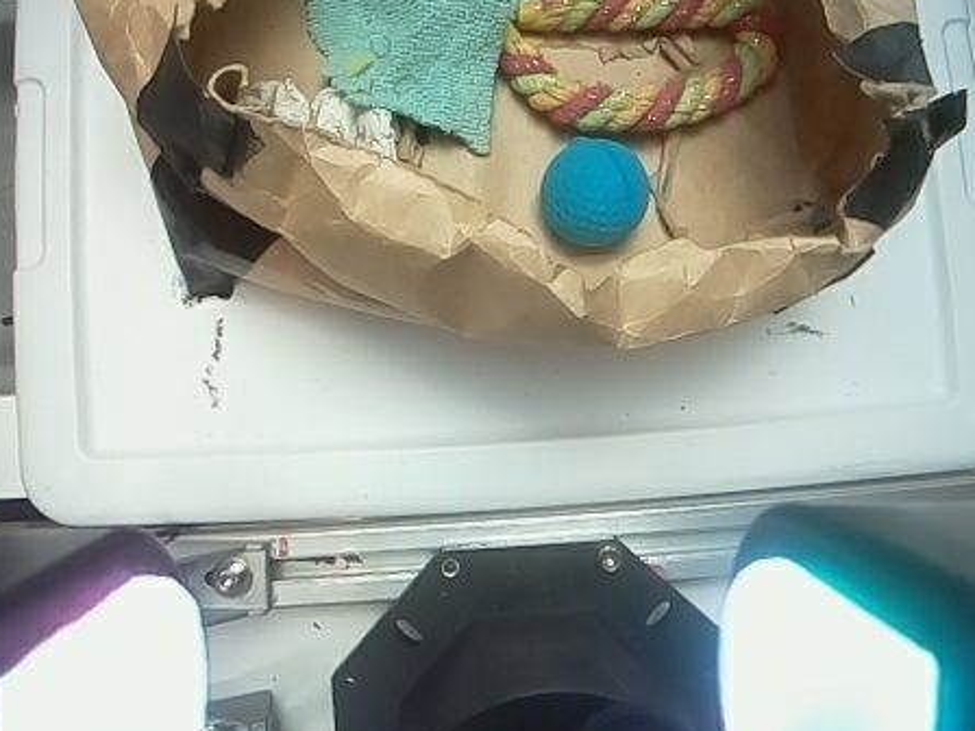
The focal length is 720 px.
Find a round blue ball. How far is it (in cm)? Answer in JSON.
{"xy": [599, 192], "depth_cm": 26.4}
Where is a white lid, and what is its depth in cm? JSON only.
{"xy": [497, 405], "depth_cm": 28.2}
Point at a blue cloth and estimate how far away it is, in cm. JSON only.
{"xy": [416, 7], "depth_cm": 28.4}
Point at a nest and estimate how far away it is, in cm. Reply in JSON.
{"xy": [429, 233], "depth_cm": 18.6}
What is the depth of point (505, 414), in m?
0.282
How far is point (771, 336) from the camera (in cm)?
28.2
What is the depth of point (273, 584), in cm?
28.9
